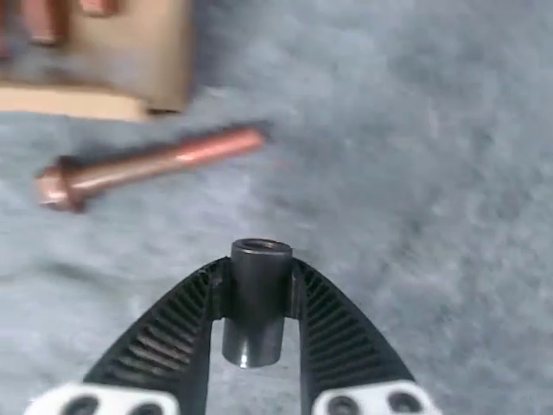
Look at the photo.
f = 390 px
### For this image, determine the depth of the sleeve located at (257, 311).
0.116 metres.

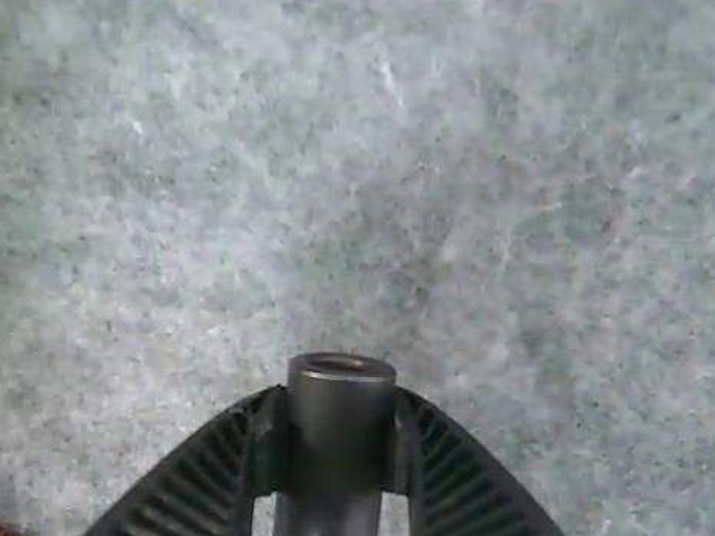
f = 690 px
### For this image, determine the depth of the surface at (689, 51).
0.131 metres.

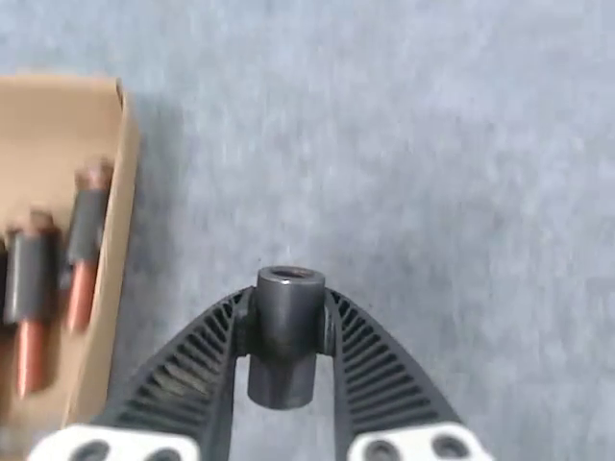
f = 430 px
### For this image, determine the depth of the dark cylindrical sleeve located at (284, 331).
0.116 metres.

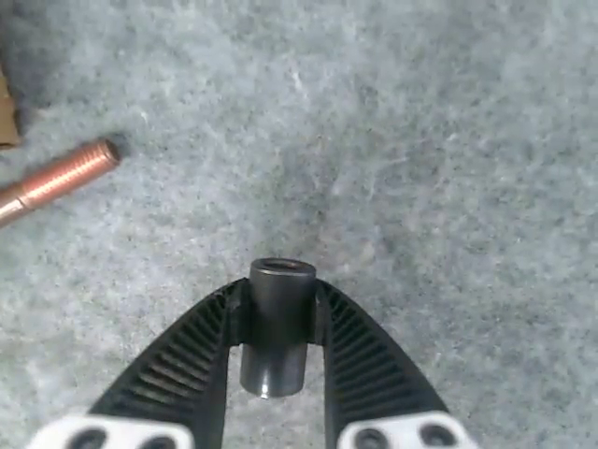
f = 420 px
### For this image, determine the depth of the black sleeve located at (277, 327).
0.116 metres.

